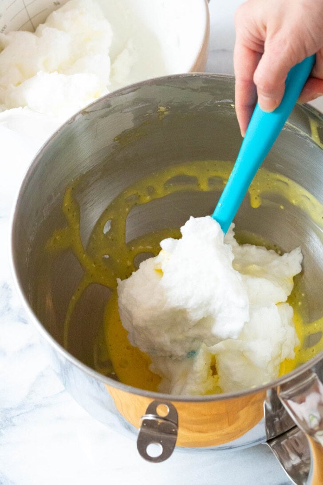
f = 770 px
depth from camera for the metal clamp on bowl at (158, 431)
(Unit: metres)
About 0.485 m

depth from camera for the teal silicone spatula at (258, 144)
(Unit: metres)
About 0.565 m

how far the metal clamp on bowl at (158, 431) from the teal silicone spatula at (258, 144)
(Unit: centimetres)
About 22.0 cm

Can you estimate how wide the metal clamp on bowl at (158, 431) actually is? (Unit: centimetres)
About 2.4 cm

